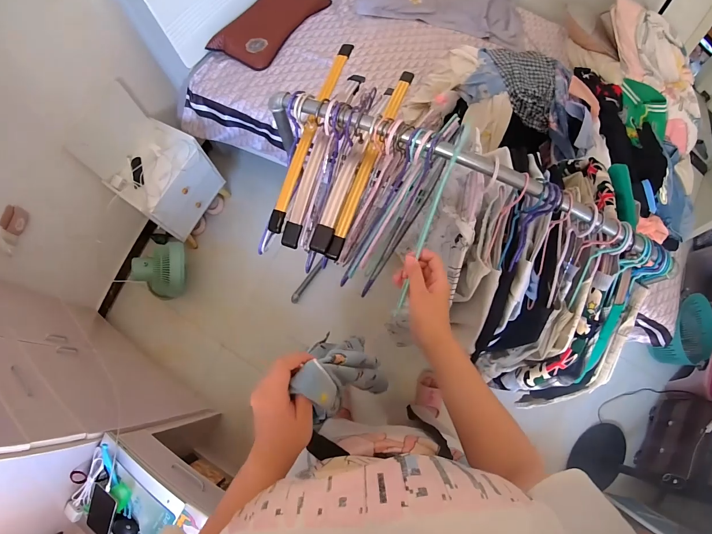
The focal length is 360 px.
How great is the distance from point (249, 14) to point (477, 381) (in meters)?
1.369

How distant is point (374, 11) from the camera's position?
107.6 cm

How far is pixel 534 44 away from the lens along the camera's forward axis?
1058 mm

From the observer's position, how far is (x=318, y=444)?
1.425 ft

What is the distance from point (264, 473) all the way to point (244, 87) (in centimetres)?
111.0

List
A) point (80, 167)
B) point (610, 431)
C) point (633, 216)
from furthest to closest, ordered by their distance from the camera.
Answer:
1. point (610, 431)
2. point (80, 167)
3. point (633, 216)

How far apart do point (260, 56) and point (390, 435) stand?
1.200m

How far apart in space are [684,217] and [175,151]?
73.27 inches

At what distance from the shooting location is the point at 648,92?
78.9 cm

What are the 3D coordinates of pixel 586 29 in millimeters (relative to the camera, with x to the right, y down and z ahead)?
(837, -856, 860)

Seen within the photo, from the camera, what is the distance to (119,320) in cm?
129.0

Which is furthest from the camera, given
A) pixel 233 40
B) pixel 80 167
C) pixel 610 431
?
pixel 610 431

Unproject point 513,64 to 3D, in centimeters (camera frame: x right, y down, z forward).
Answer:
(44.7, -57.2, 81.2)

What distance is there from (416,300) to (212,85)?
1055 millimetres

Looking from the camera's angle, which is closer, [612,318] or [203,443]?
[612,318]

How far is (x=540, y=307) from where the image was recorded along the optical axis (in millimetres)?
550

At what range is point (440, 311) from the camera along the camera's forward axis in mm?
434

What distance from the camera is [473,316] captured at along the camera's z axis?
592mm

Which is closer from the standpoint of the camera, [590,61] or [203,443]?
[590,61]

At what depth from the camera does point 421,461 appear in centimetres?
29.1

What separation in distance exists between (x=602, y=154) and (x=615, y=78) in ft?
1.336

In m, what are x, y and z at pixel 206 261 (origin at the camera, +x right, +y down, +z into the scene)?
(-0.633, -0.022, 1.410)

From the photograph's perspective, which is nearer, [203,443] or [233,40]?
[233,40]
